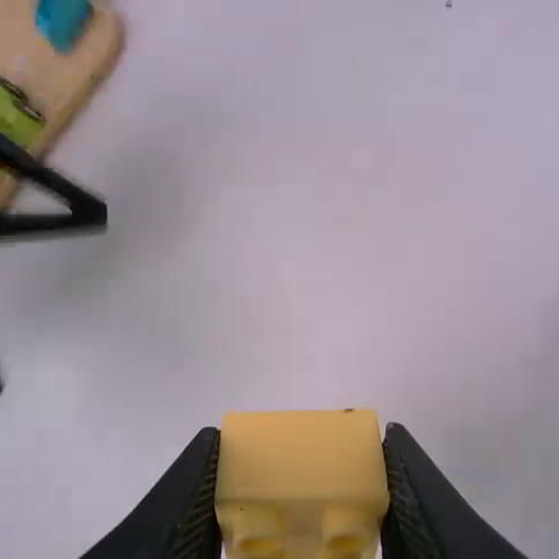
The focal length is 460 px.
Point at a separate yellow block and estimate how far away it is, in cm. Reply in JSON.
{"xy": [302, 494], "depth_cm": 7.8}
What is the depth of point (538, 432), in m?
0.164
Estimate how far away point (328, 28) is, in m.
0.267
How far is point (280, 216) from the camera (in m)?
0.244
